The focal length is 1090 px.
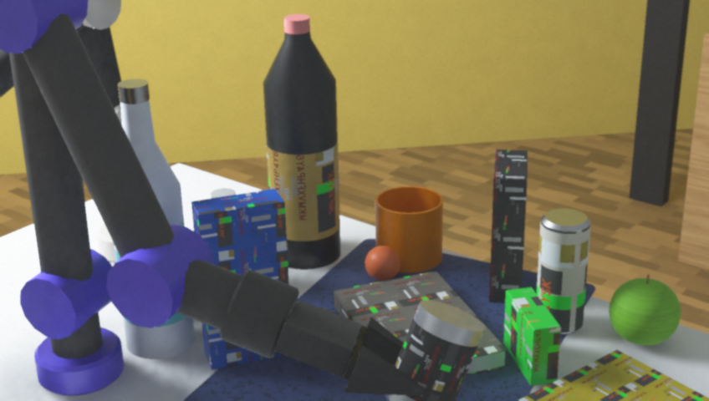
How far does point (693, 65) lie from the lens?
3.64 m

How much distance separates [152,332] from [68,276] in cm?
12.8

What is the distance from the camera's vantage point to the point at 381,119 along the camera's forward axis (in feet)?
11.72

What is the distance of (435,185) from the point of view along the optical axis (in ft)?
10.91

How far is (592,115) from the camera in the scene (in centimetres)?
366.5

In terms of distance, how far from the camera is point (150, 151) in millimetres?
1109

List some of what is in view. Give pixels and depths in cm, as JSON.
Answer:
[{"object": "can", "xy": [563, 266], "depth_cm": 116.9}]

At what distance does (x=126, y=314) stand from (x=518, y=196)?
469 mm

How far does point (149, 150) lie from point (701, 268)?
2036 mm

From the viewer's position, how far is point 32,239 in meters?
1.46

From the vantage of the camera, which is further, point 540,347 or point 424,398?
point 540,347

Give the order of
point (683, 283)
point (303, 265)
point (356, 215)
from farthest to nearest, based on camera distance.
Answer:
point (356, 215), point (683, 283), point (303, 265)

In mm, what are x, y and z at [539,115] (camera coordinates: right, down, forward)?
(619, -284, 3640)

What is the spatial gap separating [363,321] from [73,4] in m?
0.46

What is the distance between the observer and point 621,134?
3698 mm

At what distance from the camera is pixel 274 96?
1281 mm

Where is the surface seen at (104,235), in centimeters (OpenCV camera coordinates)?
(-31.9, 4.4, 138.6)

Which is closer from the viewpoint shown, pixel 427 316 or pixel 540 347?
pixel 427 316
